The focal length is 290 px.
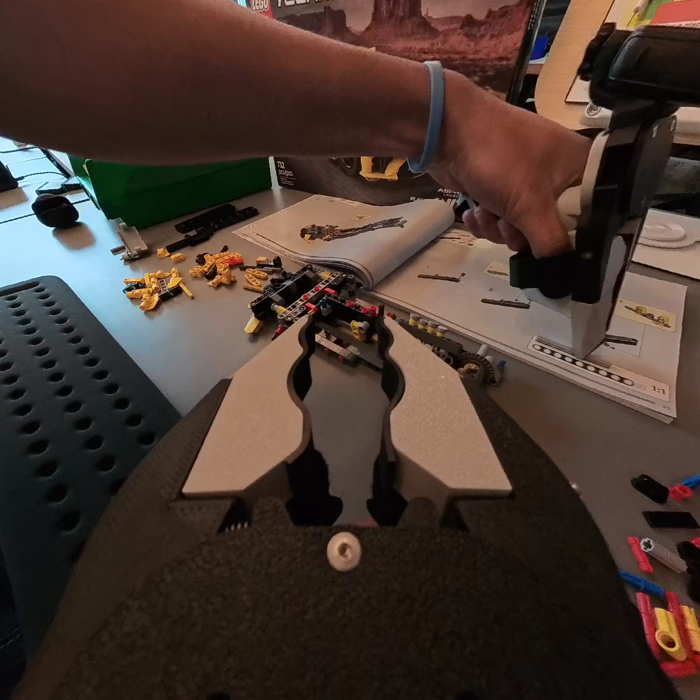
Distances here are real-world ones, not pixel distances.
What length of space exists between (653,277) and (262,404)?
17.11 inches

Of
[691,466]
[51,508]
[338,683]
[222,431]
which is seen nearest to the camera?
[338,683]

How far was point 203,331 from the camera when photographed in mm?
298

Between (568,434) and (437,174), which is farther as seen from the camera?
(437,174)

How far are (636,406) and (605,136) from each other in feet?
0.582

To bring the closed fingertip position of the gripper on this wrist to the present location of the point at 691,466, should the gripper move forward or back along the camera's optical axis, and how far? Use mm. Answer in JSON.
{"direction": "forward", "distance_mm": 32}

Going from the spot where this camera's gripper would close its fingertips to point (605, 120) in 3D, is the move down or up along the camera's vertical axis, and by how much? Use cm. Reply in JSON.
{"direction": "up", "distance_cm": 20.8}

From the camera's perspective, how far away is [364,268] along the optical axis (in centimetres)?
31.1

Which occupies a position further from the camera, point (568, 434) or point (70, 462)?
point (568, 434)

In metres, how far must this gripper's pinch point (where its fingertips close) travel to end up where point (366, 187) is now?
0.414

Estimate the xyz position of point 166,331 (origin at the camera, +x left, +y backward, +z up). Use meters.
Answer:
(0.188, -0.301, 0.019)

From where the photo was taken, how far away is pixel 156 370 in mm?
264

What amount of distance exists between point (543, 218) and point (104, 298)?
17.55 inches

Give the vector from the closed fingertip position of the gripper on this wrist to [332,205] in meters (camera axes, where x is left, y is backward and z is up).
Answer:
(0.029, -0.348, 0.230)

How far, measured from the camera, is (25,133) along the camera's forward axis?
0.165 metres

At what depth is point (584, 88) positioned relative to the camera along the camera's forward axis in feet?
0.986

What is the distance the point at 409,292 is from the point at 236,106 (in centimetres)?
21.2

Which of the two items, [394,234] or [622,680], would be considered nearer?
[622,680]

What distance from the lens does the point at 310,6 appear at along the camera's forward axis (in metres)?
0.373

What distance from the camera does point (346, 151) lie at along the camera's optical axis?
205 mm

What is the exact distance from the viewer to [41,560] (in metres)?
0.143

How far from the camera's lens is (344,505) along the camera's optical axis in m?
0.179

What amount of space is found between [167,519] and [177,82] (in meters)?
0.211

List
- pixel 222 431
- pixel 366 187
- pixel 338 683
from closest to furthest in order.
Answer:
pixel 338 683, pixel 222 431, pixel 366 187

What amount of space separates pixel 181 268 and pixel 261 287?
0.447 feet

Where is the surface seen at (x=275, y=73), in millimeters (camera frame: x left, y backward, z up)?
(43, -167, 157)

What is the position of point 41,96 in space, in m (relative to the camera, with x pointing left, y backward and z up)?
(0.155, -0.148, 0.128)
